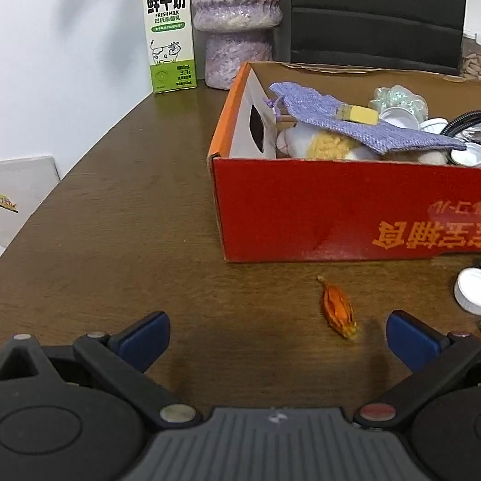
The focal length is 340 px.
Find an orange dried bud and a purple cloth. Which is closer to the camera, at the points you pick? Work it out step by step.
Orange dried bud: at (337, 305), depth: about 16.7 cm
Purple cloth: at (351, 125), depth: about 20.8 cm
Depths: 16.7 < 20.8
Answer: orange dried bud
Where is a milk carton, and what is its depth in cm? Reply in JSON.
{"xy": [168, 22], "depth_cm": 43.4}
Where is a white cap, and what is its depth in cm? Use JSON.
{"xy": [478, 290], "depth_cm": 17.3}
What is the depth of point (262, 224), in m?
0.185
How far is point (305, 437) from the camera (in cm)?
5.2
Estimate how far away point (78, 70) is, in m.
0.570
